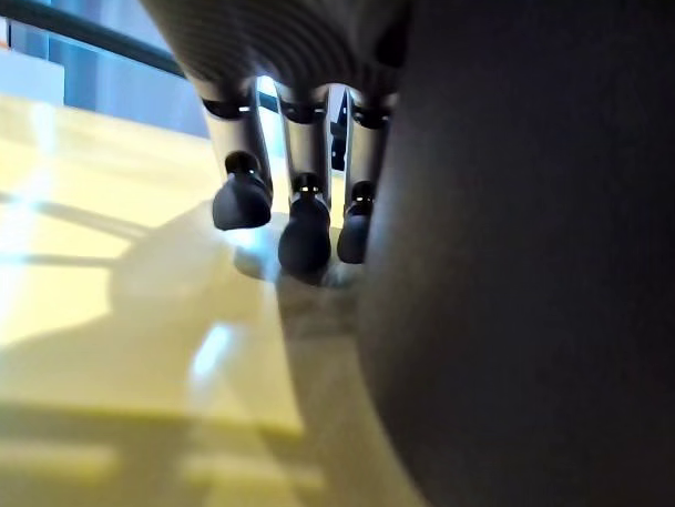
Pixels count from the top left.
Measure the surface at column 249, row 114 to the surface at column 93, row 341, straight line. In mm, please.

roughly 87 mm

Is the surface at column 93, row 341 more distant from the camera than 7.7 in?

no

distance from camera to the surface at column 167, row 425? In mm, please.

roughly 66 mm

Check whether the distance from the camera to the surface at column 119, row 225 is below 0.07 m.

no

